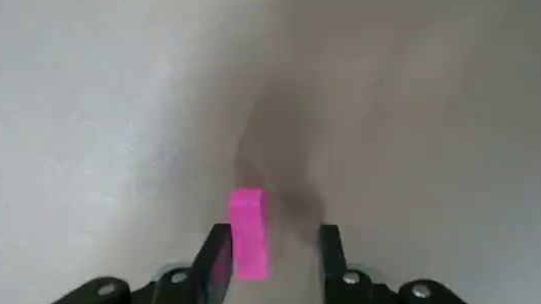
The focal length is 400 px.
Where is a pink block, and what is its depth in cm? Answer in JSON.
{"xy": [249, 227], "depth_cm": 14.6}
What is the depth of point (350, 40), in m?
0.148
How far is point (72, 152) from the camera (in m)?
0.164
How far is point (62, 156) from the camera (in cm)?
16.5
